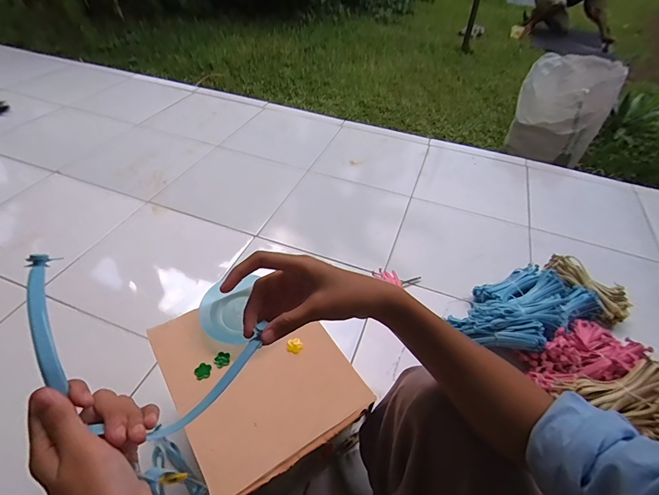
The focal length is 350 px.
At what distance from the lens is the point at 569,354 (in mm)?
712

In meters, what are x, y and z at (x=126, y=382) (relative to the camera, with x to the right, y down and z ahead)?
(-0.509, 0.340, 0.885)

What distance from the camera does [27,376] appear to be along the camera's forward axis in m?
0.771

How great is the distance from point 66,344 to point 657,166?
2.368 meters

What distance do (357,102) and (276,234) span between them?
99.1cm

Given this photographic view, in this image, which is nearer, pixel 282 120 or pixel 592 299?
pixel 592 299

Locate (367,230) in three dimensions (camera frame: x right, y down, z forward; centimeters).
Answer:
(23.2, -10.4, 215.8)

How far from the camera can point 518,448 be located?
1.019 ft

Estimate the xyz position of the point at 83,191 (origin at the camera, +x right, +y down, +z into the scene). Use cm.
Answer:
(-77.1, -17.6, 110.2)

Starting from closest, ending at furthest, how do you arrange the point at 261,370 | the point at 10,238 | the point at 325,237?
the point at 261,370
the point at 10,238
the point at 325,237

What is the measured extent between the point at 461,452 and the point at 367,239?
1.852 meters

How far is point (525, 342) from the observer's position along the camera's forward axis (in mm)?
749

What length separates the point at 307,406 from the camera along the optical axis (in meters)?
0.488

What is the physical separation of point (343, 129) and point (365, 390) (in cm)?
127.5

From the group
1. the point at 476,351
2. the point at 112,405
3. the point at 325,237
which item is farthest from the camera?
the point at 325,237

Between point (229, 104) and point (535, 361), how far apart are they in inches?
59.51

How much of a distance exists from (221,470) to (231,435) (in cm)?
4.0

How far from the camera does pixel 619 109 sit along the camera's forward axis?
2.040 meters

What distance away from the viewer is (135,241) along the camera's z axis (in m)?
1.074

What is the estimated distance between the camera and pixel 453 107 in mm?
2160

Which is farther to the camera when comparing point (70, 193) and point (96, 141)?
point (96, 141)

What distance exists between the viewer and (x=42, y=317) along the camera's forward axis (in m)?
0.254
